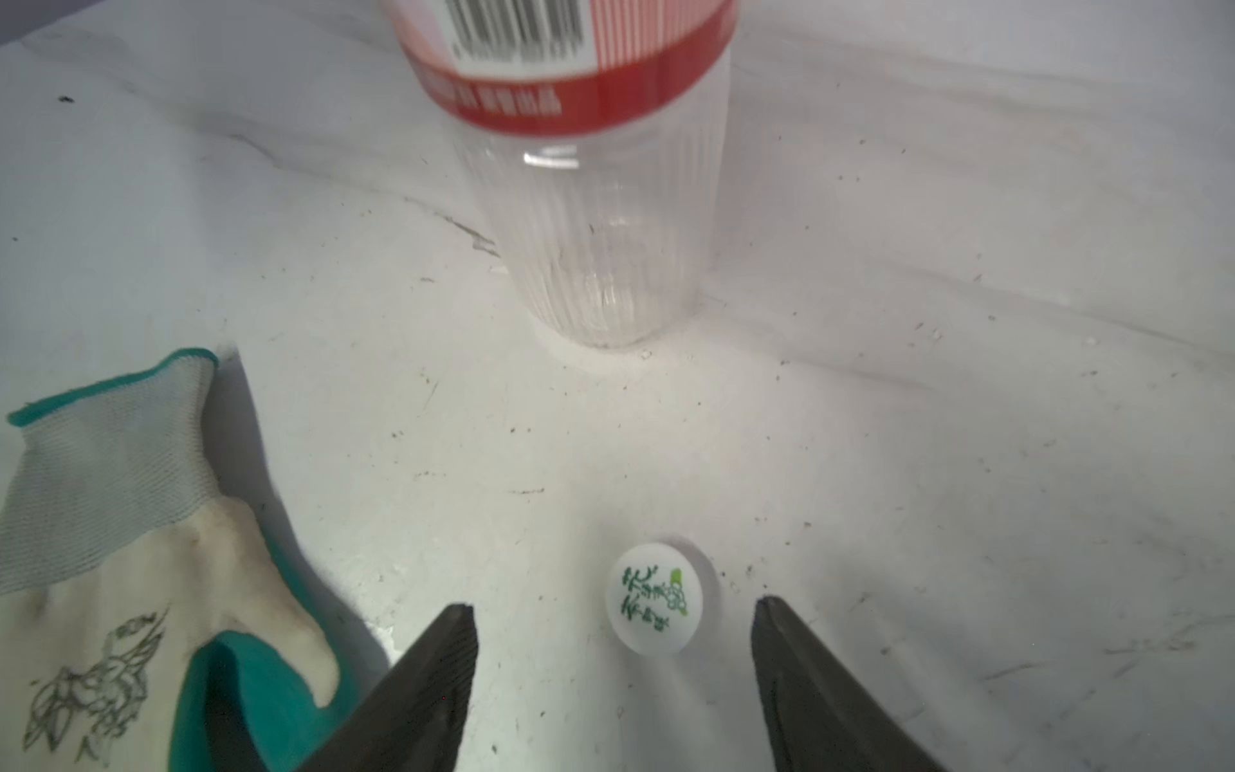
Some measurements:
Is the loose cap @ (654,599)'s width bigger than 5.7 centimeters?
No.

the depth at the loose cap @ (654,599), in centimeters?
Roughly 13 centimeters.

